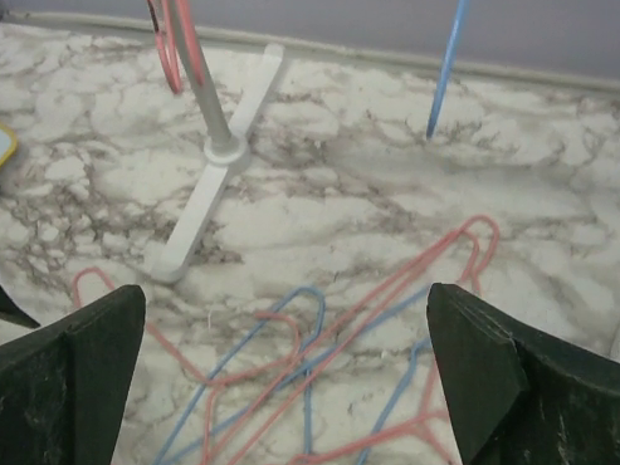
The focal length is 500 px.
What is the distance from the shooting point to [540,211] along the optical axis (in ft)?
1.876

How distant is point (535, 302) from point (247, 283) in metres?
0.313

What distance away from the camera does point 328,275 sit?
0.558 metres

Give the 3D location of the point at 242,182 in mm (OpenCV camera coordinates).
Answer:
(-86, -63, 626)

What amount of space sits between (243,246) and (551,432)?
52.0 cm

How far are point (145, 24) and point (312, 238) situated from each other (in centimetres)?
47.8

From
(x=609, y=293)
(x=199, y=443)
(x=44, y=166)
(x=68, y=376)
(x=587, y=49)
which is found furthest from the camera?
(x=44, y=166)

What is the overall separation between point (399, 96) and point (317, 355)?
365mm

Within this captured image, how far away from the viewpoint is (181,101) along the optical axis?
70.0cm

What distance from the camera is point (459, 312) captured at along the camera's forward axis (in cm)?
12.1

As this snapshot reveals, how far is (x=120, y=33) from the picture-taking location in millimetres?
782

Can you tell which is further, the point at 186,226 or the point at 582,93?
the point at 582,93

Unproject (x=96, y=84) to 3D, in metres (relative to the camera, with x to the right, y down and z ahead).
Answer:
(-0.318, -0.220, 0.731)

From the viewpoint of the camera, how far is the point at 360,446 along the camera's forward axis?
473mm

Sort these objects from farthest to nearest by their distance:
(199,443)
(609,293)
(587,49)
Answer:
1. (587,49)
2. (609,293)
3. (199,443)

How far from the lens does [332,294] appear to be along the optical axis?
548mm

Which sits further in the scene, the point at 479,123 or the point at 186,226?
the point at 479,123

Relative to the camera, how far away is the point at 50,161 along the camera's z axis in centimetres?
67.0

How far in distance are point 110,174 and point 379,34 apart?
0.417 m

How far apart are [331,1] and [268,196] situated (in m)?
0.287

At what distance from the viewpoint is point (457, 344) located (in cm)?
12.3

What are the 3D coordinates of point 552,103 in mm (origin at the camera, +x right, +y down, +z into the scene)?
(316, -168, 641)

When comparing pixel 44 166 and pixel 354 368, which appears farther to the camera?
pixel 44 166
